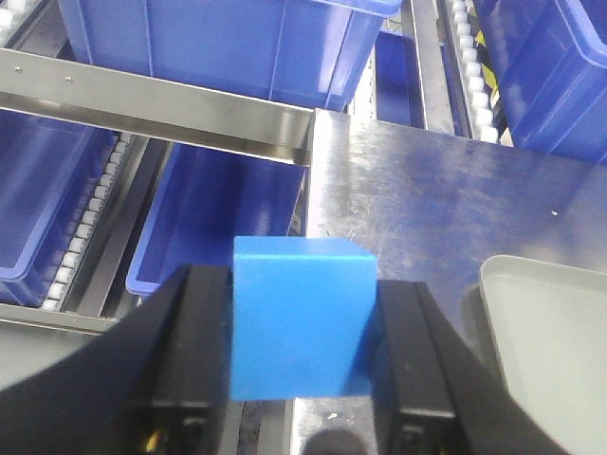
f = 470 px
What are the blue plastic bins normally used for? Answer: They are used for storing and carrying items.
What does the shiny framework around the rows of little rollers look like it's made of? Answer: Metal
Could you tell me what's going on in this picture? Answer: A dark gripper holds a light blue block above a metal surface, with blue plastic bins and roller tracks around it.
Does the spot near (427, 190) sit beyond the 200 mm mark from the camera? Write 1 for yes and 0 for no. Answer: 1
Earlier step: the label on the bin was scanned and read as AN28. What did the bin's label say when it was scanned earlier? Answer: AN28
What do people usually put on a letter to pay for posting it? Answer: A postage stamp
depth of the spot near (550, 342)
Answer in mm. Answer: 369 mm
